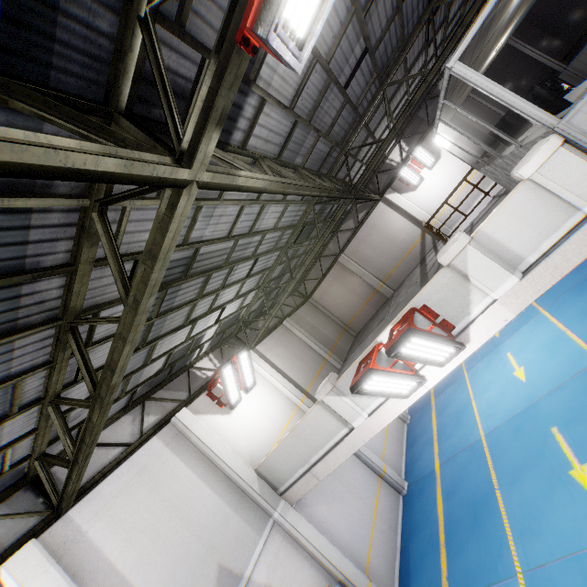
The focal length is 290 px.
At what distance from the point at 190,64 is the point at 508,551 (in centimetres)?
1065

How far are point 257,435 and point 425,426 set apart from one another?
7.80m

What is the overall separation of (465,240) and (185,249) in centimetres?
492

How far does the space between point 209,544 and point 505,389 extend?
10.2 meters

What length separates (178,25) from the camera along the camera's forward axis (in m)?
2.86

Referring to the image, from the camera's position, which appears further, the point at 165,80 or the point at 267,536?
the point at 267,536

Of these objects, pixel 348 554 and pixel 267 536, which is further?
pixel 348 554

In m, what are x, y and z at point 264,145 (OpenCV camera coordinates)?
(-0.55, -2.80, 5.54)

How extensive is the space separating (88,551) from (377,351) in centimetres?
697

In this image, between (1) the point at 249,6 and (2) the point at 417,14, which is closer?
(1) the point at 249,6

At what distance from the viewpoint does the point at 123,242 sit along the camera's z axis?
4191 millimetres

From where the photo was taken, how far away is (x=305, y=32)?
221cm

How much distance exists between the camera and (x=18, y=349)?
3896 mm

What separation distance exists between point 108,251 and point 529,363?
12.4m

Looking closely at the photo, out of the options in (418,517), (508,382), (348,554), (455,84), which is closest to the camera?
(455,84)

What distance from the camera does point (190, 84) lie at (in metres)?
3.45

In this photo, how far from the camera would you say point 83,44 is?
2406mm

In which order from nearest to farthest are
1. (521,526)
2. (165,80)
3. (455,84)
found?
1. (165,80)
2. (455,84)
3. (521,526)

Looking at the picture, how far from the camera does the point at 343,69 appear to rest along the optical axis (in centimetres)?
612

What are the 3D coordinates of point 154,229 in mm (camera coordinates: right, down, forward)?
(-1418, -651, 2996)

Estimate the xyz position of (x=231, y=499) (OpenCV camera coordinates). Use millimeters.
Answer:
(-1666, 5541, 7898)

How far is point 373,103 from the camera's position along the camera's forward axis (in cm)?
850

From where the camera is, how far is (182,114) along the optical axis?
3.62 meters
